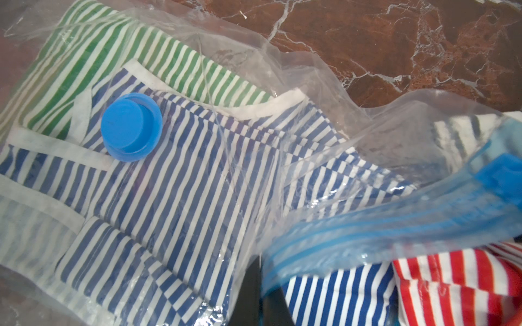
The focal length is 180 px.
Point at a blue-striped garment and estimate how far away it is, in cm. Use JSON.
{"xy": [173, 205], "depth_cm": 14.5}
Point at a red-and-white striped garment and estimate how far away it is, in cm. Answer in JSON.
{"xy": [461, 288], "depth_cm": 13.2}
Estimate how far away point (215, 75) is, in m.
0.172
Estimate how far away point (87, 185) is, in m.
0.148
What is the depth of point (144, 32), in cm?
17.8
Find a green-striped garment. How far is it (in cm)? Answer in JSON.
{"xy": [96, 38], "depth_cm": 17.1}
